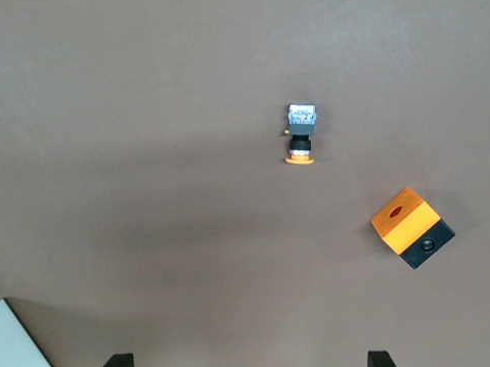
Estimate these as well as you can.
Find the orange square block and give the pixel. If it isn't there, say 'NOT_FOUND'. (411, 225)
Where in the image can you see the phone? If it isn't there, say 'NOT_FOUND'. NOT_FOUND
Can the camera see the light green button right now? No.
